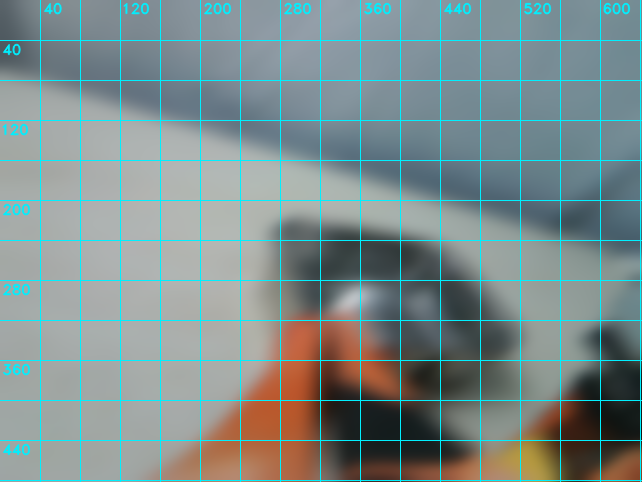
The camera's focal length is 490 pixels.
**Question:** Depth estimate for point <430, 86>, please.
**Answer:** approximately 0.822 m

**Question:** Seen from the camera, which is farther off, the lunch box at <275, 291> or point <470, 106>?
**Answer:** point <470, 106>

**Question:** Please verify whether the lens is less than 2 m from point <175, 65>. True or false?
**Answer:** true

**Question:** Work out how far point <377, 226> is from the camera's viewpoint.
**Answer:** approximately 0.671 m

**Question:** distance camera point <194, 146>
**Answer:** approximately 0.633 m

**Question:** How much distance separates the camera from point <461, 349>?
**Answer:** approximately 0.408 m

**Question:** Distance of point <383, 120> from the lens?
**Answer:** approximately 0.841 m

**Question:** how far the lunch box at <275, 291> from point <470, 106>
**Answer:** approximately 0.595 m

